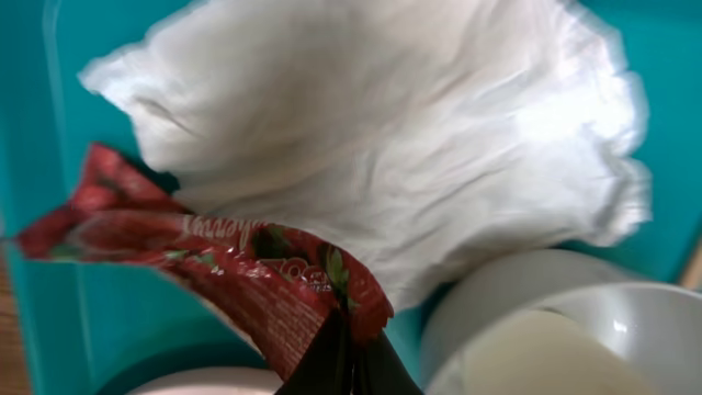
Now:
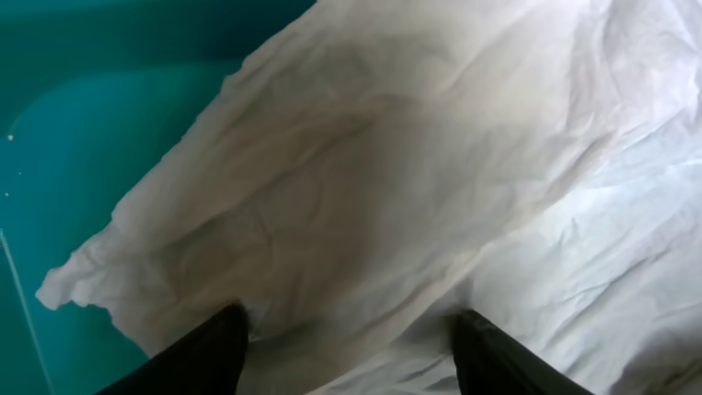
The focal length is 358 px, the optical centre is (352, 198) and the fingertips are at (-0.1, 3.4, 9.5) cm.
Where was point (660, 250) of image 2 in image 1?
[499, 168]
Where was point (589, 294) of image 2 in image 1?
[450, 188]
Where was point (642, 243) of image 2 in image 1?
[491, 161]
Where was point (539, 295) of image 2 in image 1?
[419, 182]
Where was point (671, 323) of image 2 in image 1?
[497, 221]
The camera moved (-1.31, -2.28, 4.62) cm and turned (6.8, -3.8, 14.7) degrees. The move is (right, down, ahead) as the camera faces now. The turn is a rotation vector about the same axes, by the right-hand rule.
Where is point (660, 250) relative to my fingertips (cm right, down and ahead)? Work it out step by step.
Same point in image 1: (499, 168)
Lens distortion: small
With the camera's turn undone = (499, 168) rotated by (-6.8, 3.8, -14.7) degrees = (518, 170)
Shift in x = 518 - 660 = -142 px
Pixels from centre = 518 - 352 = 166 px
Depth = (focal length × move right - pixels from centre × move ahead) / shift = (358 × (-1.31) - 166 × 4.62) / (-142) = (-468.98 - 766.92) / (-142) = -1235.9 / (-142) = 8.7 cm
Right of the camera = (x - centre x) × depth / focal length = (660 - 352) × 8.7 / 358 = 7.5 cm
Down from the camera = (y - centre y) × depth / focal length = (250 - 198) × 8.7 / 358 = 1.3 cm
From the fingertips = (right, down, depth) - fingertips = (7.5, 1.3, 8.7) - (-0.1, 3.4, 9.5) = (7.6, -2.1, -0.8) cm
Between the fingers? no
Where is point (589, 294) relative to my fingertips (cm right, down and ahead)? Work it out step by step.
Same point in image 1: (450, 188)
Lens distortion: small
With the camera's turn undone = (450, 188) rotated by (-6.8, 3.8, -14.7) degrees = (475, 202)
Shift in x = 475 - 589 = -114 px
Pixels from centre = 475 - 352 = 123 px
Depth = (focal length × move right - pixels from centre × move ahead) / shift = (358 × (-1.31) - 123 × 4.62) / (-114) = (-468.98 - 568.26) / (-114) = -1037.24 / (-114) = 9.1 cm
Right of the camera = (x - centre x) × depth / focal length = (589 - 352) × 9.1 / 358 = 6.0 cm
Down from the camera = (y - centre y) × depth / focal length = (294 - 198) × 9.1 / 358 = 2.4 cm
From the fingertips = (right, down, depth) - fingertips = (6.0, 2.4, 9.1) - (-0.1, 3.4, 9.5) = (6.1, -1.0, -0.4) cm
Between the fingers? no
